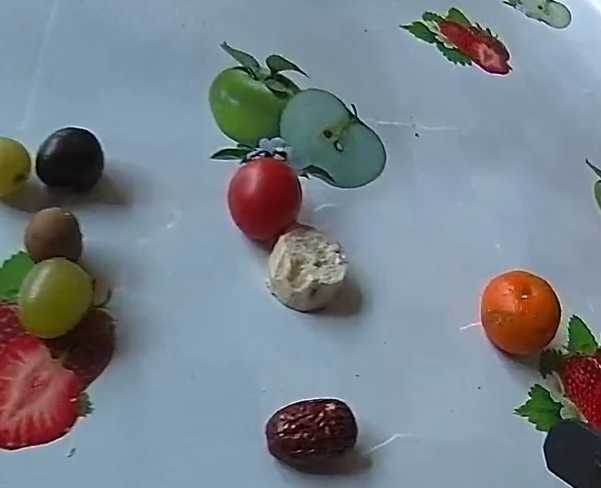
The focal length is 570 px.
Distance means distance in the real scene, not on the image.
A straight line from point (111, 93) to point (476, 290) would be 0.19 meters long.
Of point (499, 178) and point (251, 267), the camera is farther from point (499, 178).
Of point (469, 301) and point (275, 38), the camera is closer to point (469, 301).
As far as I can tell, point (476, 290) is 0.26 meters from the camera.
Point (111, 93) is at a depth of 0.25 meters.
